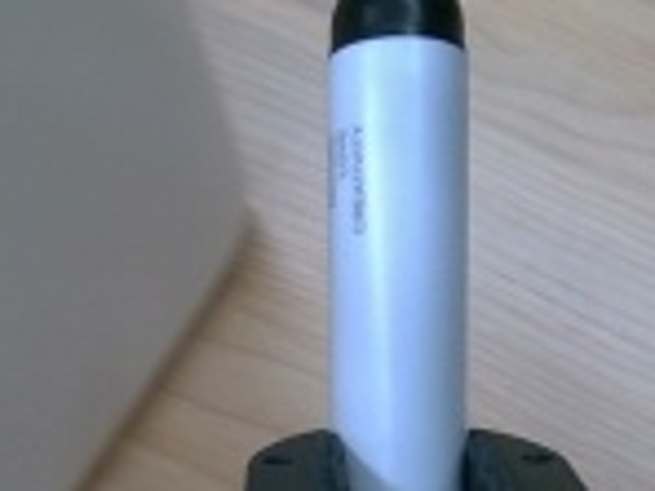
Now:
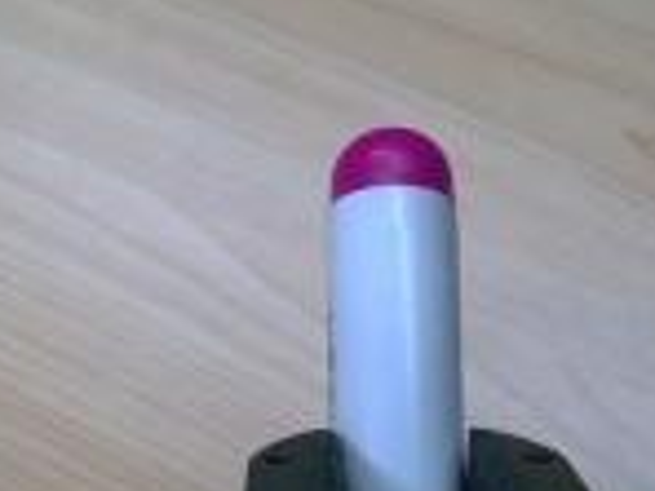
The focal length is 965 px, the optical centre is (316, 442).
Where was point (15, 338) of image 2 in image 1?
out of view
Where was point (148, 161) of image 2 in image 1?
out of view
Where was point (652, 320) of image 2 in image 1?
out of view
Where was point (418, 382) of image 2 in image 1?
moved
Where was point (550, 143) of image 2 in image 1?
out of view
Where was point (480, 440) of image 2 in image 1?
on the gripper
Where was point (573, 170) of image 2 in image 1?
out of view
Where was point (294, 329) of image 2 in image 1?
out of view
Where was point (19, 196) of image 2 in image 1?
out of view
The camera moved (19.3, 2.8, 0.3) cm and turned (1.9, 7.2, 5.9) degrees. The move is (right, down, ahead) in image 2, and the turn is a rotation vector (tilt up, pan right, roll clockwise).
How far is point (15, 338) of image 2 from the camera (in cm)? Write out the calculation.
Same point in image 1: out of view, so can't triangulate
Estimated depth ~ 20.3 cm
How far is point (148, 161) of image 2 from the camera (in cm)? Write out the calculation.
Same point in image 1: out of view, so can't triangulate
Estimated depth ~ 21.4 cm
